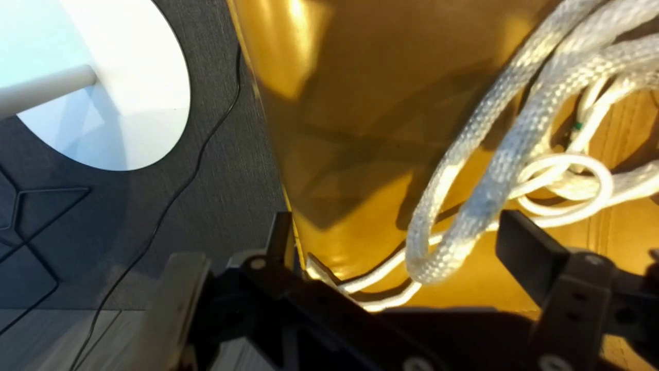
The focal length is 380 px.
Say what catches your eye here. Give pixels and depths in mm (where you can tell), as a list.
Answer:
- smooth thin cord [381,305]
- chair-seat bench [360,103]: 231 mm

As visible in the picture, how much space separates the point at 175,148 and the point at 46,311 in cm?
96.8

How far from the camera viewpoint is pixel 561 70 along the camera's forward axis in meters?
0.191

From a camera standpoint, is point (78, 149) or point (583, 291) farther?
point (78, 149)

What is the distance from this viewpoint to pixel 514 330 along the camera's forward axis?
3.48 inches

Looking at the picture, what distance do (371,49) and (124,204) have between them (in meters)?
1.211

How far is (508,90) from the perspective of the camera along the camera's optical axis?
21.4 centimetres

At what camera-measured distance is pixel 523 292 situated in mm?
285

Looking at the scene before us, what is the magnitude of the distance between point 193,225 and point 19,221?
0.634 meters

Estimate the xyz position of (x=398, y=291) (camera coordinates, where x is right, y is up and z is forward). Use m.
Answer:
(0.054, -0.082, 0.292)

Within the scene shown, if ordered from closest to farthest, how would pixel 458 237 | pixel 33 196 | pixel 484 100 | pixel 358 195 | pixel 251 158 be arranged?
pixel 458 237 → pixel 484 100 → pixel 358 195 → pixel 251 158 → pixel 33 196

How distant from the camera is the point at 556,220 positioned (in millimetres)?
249

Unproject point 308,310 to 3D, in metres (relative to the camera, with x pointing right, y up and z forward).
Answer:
(-0.005, -0.030, 0.090)

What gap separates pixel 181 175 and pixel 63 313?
84.6 centimetres

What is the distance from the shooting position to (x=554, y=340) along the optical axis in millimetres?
76

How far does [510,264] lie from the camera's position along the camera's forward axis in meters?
0.152

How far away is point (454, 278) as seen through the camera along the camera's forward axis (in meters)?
0.287

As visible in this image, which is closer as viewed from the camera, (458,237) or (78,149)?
(458,237)
